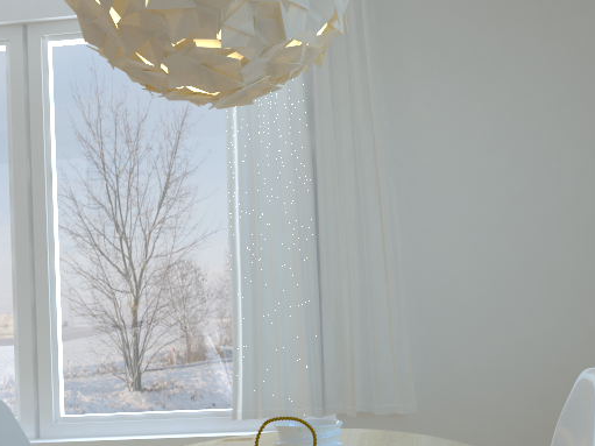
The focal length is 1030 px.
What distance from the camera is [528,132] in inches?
175

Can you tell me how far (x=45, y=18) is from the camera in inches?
186

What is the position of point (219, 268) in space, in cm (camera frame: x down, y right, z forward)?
(20, -35, 466)

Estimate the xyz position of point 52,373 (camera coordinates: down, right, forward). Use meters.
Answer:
(0.68, -1.11, 4.71)

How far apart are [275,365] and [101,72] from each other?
1580 millimetres

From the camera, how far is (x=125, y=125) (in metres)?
4.74

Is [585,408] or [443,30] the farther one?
[443,30]

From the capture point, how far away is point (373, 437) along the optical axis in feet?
9.98

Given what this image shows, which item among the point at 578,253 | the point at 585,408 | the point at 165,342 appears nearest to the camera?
the point at 585,408

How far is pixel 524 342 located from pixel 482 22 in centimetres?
139

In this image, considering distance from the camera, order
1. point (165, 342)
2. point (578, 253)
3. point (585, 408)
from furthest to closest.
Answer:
point (165, 342) > point (578, 253) > point (585, 408)

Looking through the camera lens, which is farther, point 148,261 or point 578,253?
point 148,261

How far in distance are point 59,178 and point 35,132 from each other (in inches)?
9.6

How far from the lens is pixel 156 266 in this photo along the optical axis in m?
4.69

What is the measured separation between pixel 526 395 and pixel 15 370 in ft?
7.48

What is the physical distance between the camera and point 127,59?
2.13m

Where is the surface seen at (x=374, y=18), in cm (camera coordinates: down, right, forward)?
(-90, 34, 447)

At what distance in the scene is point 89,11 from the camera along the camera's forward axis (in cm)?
216

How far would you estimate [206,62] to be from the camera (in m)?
2.10

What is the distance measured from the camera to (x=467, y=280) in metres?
4.44

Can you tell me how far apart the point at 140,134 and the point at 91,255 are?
600mm

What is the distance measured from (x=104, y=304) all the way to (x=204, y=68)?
2.78 metres

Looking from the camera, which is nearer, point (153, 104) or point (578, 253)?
point (578, 253)
